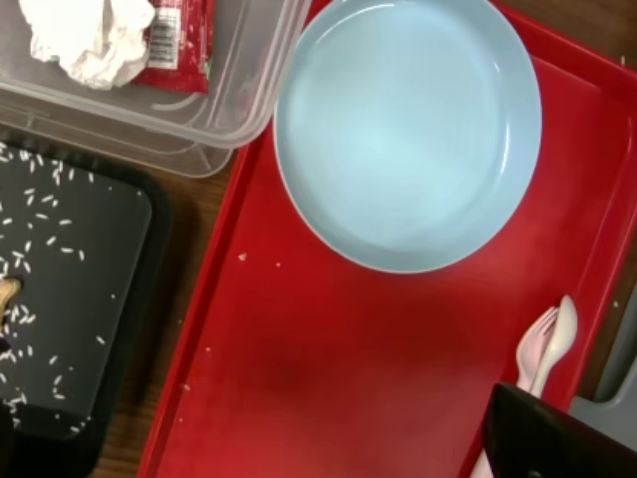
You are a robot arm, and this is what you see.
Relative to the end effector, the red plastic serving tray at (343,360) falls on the right.
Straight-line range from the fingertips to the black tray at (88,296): 22.8 cm.
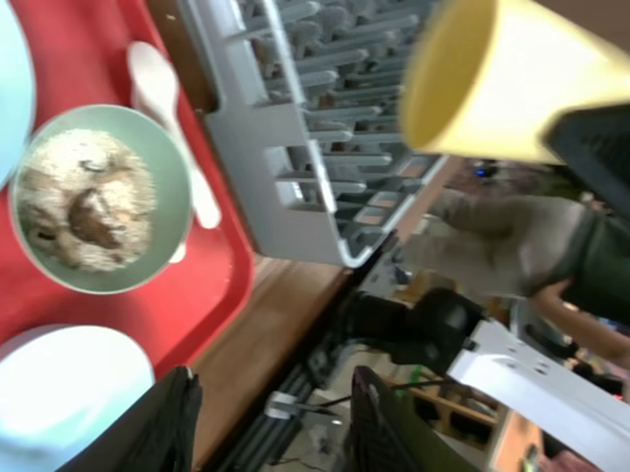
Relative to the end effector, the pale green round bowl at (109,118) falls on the left.
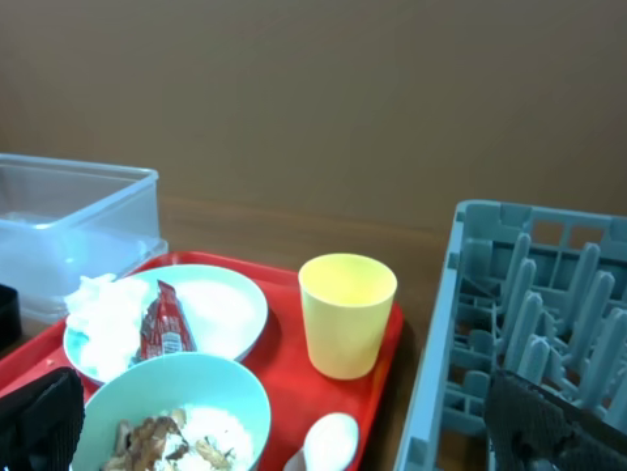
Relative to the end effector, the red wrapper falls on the left.
